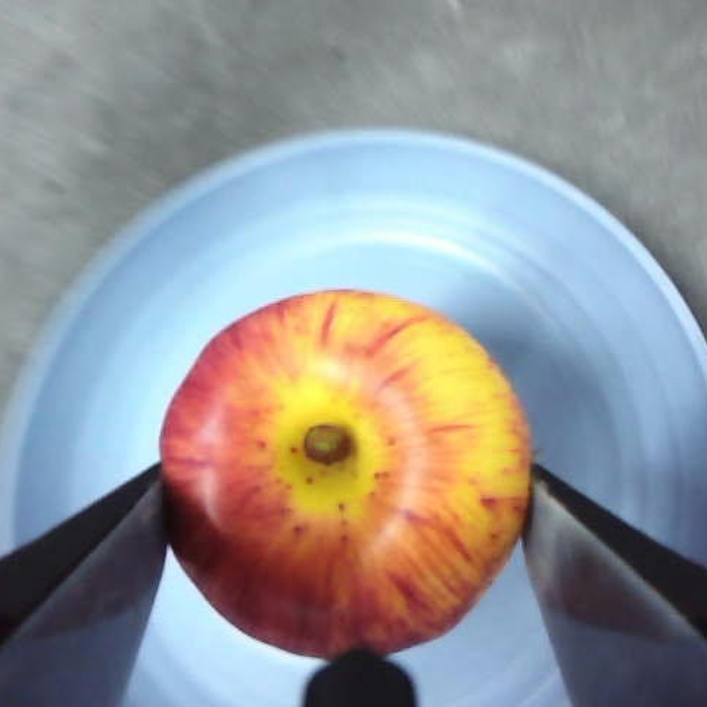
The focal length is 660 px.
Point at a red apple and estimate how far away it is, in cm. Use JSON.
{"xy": [346, 464], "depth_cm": 11.0}
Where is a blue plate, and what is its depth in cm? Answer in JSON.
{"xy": [604, 295], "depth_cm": 19.1}
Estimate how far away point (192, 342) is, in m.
0.236
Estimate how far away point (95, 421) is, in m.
0.233
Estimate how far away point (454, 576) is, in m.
0.108
